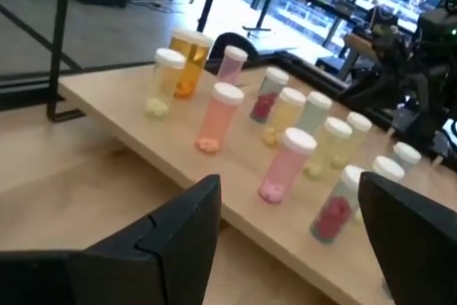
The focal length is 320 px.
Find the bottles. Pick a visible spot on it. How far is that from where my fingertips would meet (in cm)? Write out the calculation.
Where the fingertips would meet: at (289, 188), depth ≈ 11.0 cm
Bottles: at (282, 162), depth ≈ 25.2 cm
Ahead = object depth - fingertip depth = 25.2 - 11.0 = 14.2 cm
Right of the fingertips ≈ 0.7 cm
Down from the fingertips ≈ 0.5 cm
Distance = √(ahead² + right² + down²) = √(14.2² + 0.7² + 0.5²) = 14.2 cm
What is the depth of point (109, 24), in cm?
278.5
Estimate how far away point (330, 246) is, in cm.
25.2
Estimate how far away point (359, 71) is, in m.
0.61
